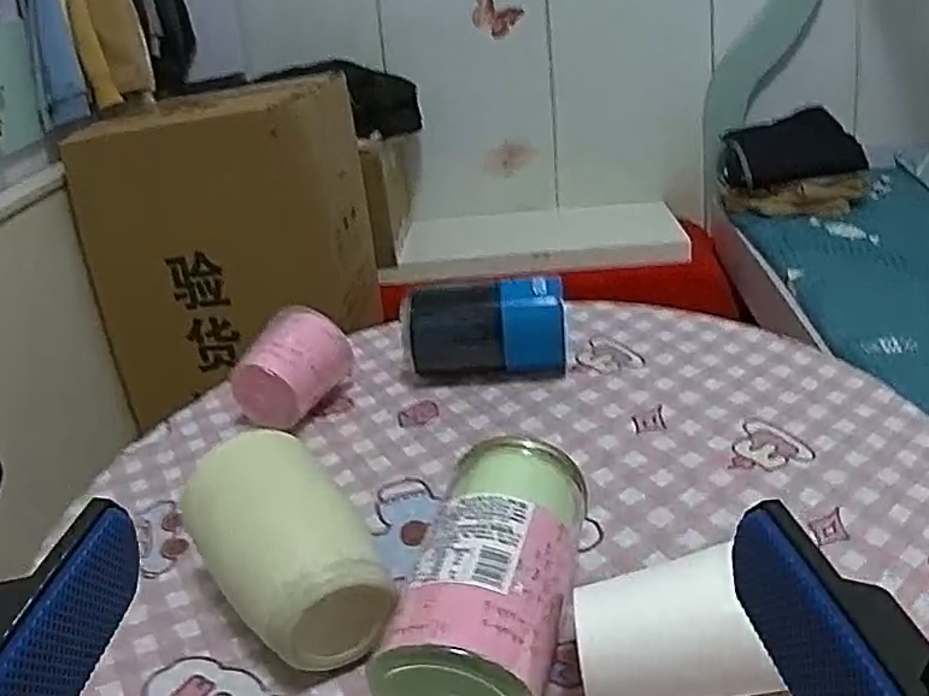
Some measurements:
<question>Is the pink cup located at (295, 365) narrow enough for the fingers, given they open to 210mm? Return JSON.</question>
<answer>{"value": true}</answer>
<question>quick one: does the white paper cup located at (662, 629) move right or left to get to the cream cup located at (283, 561)? Return JSON.</question>
<answer>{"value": "left"}</answer>
<question>If the robot picked up the pink cup located at (295, 365) and set it down at the cream cup located at (283, 561), would the object move farther from the camera or closer to the camera? Return JSON.</question>
<answer>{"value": "closer"}</answer>
<question>To reach where the pink cup located at (295, 365) sits, must the white paper cup located at (662, 629) move closer to the camera or farther from the camera? Return JSON.</question>
<answer>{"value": "farther"}</answer>
<question>Moving the pink cup located at (295, 365) toward the white paper cup located at (662, 629): is that a move to the left or to the right in this view? Return JSON.</question>
<answer>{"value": "right"}</answer>
